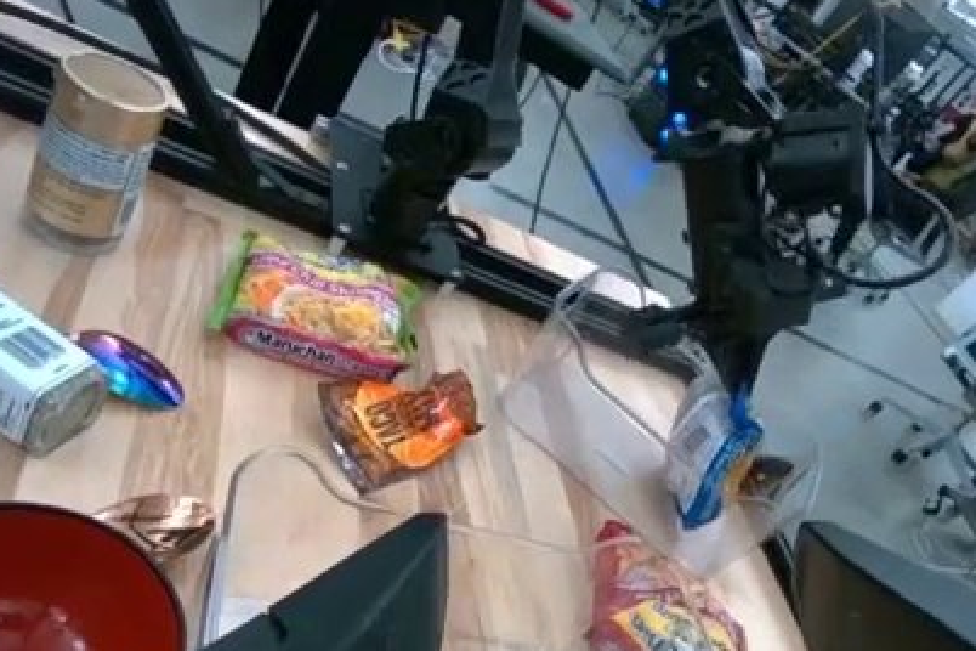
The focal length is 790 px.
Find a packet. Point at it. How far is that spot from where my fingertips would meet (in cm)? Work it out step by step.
Where the fingertips would meet: at (628, 551), depth ≈ 10.9 cm
Packet: at (311, 304), depth ≈ 54.6 cm
Forward = object depth - fingertip depth = 54.6 - 10.9 = 43.7 cm
Right of the fingertips ≈ -17.7 cm
Down from the fingertips ≈ -9.6 cm
Straight-line distance = √(forward² + right² + down²) = √(43.7² + (-17.7)² + (-9.6)²) = 48.1 cm
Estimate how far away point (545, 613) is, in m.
0.523
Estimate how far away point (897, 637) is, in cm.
8.0
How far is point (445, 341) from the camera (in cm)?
67.9
